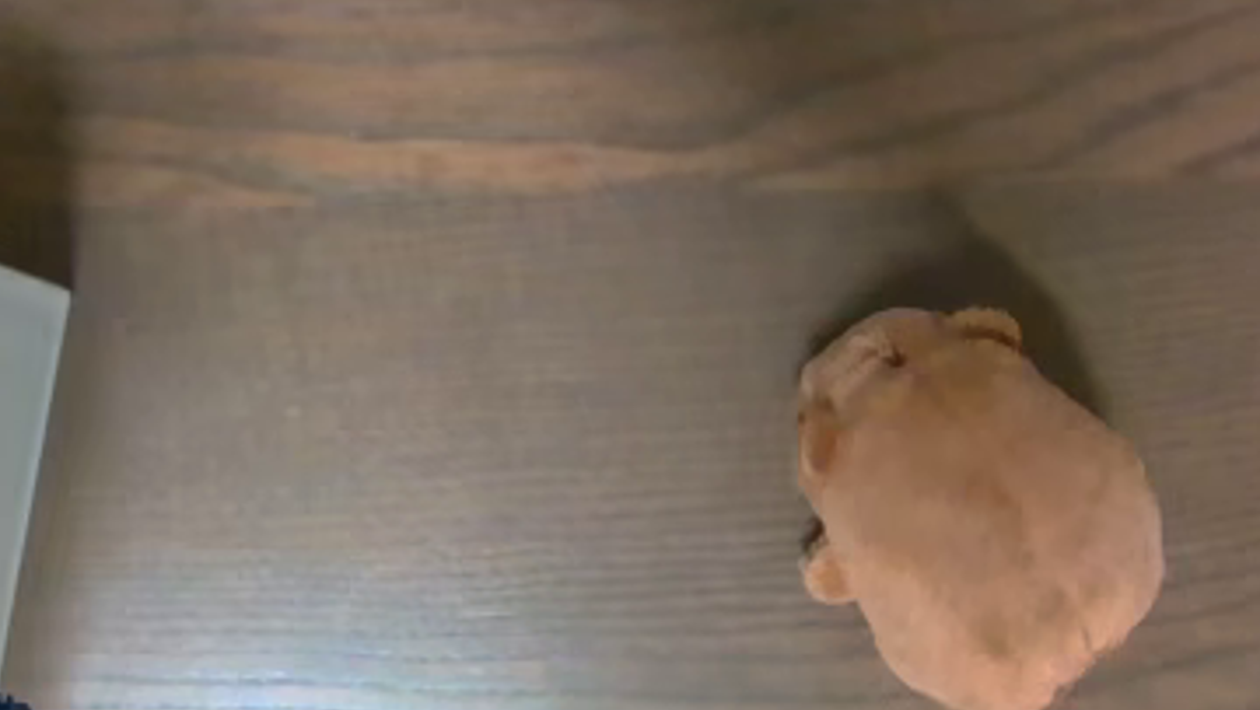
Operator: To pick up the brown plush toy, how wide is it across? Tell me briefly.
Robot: Approximately 4.2 inches.
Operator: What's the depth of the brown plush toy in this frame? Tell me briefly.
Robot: Roughly 11.1 inches from the viewpoint.
